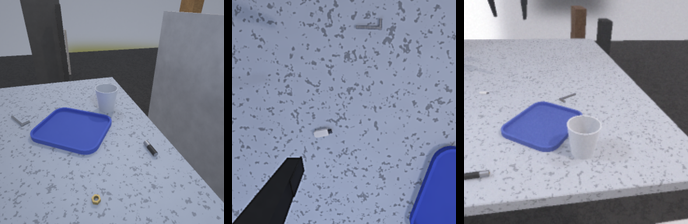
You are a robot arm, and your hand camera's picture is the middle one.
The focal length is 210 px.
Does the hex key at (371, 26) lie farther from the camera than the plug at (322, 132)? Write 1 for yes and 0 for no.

0

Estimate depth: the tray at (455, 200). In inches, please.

15.5 in.

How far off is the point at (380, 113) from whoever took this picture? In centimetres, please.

Maybe 37.0 cm.

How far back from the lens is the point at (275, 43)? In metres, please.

It's roughly 0.363 m from the lens.

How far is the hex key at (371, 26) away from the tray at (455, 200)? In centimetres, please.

About 37.1 cm apart.

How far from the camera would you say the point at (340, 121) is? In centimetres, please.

The depth is 38.4 cm.

